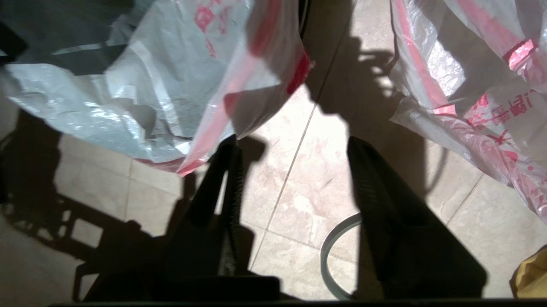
- What's the depth to pixel (x=36, y=203) (cm)? A rough figure will do.
= 64
- is pixel (x=78, y=217) nearer to camera compared to pixel (x=447, y=107)
= Nope
- So how far away from us is pixel (x=52, y=258) in this picture (cm)? A rough figure will do.
= 70
- Please report the distance between the lens and pixel (x=320, y=144). Use cm. A rough figure will do.
= 48
- Give me the depth of pixel (x=453, y=16). Use cm. A rough figure will do.
= 37
